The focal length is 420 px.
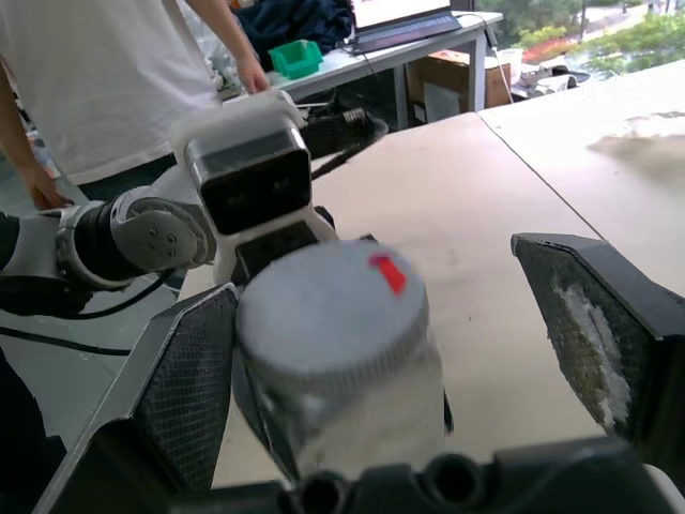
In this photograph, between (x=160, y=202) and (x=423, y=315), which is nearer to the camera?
(x=423, y=315)

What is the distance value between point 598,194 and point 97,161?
0.94 m

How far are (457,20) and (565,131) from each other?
2.852 ft

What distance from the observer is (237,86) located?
3.870ft

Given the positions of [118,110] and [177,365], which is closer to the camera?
[177,365]

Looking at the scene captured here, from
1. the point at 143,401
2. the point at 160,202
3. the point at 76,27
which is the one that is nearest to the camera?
the point at 143,401

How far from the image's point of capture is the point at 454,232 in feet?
1.33

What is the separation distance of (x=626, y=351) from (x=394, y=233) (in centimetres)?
35.6

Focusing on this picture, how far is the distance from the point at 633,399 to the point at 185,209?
23.3 cm

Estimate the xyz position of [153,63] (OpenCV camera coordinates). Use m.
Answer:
(-0.396, -0.416, 0.907)

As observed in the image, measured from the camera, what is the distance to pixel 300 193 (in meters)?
0.17

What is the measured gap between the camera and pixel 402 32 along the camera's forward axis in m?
1.24

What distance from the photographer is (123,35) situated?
0.88 metres

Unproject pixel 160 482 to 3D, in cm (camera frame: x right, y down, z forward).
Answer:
(-2.7, 3.5, 6.5)

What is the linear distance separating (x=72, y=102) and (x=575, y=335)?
1074 millimetres

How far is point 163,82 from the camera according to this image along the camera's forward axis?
2.999ft

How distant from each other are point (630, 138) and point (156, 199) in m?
0.53

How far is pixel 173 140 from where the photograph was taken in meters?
0.16

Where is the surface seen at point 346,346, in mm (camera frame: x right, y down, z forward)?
(2, 20, 91)

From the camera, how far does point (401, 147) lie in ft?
1.93

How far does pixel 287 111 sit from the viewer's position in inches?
6.23

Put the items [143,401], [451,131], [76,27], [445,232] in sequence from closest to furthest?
[143,401] → [445,232] → [451,131] → [76,27]

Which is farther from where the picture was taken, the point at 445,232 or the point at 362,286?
the point at 445,232
